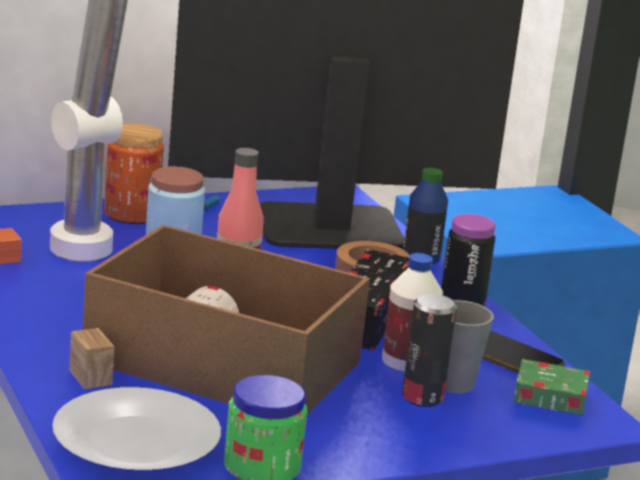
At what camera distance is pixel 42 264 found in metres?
2.299

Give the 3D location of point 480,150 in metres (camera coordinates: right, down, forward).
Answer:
(0.250, -0.140, 2.521)

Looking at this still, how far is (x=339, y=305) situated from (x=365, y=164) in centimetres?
56.3

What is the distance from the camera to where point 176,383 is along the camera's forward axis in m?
1.987

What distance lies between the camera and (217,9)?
7.780 ft

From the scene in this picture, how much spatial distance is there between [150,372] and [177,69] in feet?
1.895

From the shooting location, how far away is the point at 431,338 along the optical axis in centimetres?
197.0

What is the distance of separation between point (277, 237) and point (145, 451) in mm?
680

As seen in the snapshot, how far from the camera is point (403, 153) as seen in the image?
8.213ft

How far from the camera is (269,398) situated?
177.9cm

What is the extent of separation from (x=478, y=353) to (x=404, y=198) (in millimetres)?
1398

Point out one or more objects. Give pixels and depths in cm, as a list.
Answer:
- bottle (427, 216): 241.0 cm
- block (91, 358): 195.1 cm

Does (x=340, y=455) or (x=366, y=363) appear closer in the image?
(x=340, y=455)

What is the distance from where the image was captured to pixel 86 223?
2.315 metres

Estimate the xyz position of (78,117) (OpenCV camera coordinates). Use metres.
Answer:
(-0.334, -0.170, 2.237)

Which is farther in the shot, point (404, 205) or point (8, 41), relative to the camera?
point (404, 205)

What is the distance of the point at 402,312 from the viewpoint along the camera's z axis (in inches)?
81.50

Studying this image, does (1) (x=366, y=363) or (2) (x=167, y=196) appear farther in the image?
(2) (x=167, y=196)
